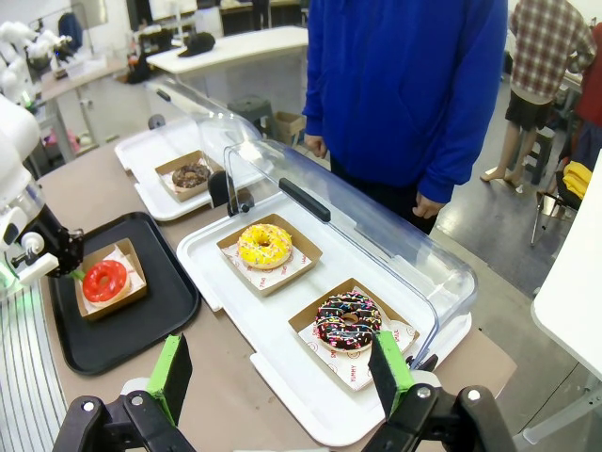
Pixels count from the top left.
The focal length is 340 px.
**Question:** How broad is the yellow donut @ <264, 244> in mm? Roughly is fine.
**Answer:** I'd put it at 92 mm.

